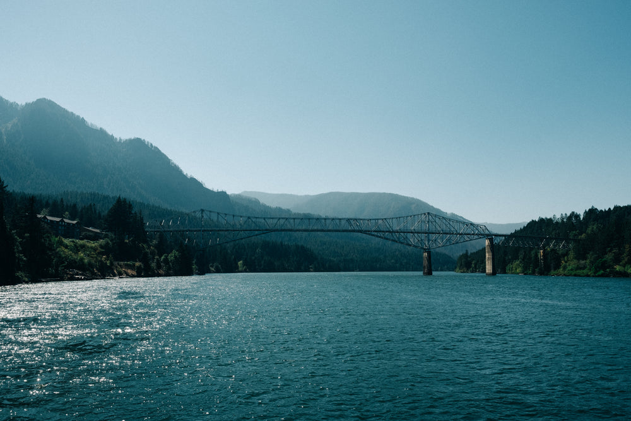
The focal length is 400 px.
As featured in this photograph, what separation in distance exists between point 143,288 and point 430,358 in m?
63.0

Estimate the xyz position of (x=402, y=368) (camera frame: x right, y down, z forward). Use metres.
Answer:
(4.54, 8.26, 21.03)

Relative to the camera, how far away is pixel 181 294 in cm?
6400

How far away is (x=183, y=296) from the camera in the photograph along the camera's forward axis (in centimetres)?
5972

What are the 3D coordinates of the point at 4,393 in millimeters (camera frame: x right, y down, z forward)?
(-12838, 7560, 16594)

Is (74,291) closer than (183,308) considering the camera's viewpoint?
No

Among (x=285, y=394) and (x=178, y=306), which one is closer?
(x=285, y=394)

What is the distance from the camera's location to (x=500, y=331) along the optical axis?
32375 millimetres

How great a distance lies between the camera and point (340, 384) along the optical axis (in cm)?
1834

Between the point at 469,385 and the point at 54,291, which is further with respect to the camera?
the point at 54,291

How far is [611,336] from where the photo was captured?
30.7 m

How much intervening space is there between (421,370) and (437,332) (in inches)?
460

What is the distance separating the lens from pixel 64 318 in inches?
1405

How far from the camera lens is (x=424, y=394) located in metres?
17.2

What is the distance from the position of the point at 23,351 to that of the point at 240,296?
129 feet

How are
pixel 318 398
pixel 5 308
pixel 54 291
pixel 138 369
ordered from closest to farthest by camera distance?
pixel 318 398 < pixel 138 369 < pixel 5 308 < pixel 54 291

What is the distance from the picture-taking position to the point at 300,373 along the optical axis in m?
19.9

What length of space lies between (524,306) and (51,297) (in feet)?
199

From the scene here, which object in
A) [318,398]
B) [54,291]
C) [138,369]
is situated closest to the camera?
[318,398]

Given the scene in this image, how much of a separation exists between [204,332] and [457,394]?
19905 mm

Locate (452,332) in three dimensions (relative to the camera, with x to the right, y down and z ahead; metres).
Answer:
(10.73, 9.57, 31.39)

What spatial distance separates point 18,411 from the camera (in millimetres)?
14711

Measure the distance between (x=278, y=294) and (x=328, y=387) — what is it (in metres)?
50.3
